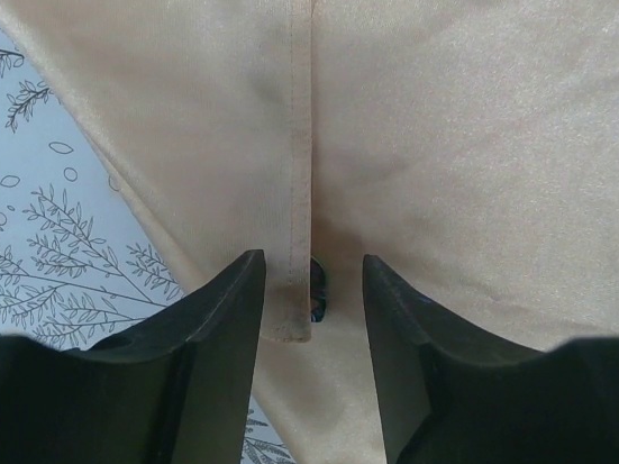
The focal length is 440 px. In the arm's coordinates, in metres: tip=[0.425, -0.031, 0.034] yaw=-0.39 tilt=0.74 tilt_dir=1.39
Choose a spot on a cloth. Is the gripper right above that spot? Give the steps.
Cloth: pixel (495, 110)
Where the gripper would land: (317, 257)
Gap right in the image ≈ 0.057 m
Gap up in the image ≈ 0.050 m
Image right, in the arm's axes = (cos(yaw), sin(yaw)) = (cos(-0.39), sin(-0.39)) = (0.925, -0.380)
Image up, in the arm's axes = (-sin(yaw), cos(yaw)) = (0.380, 0.925)
Move = gap right * image right + gap up * image up = 0.057 * (0.925, -0.380) + 0.050 * (0.380, 0.925) = (0.072, 0.025) m
Goal = tip + move = (0.425, -0.031) + (0.072, 0.025) = (0.497, -0.006) m
Length of the move = sqrt(0.072^2 + 0.025^2) = 0.076 m
Lined up (within 0.02 m)? 0.076 >= 0.02, so no
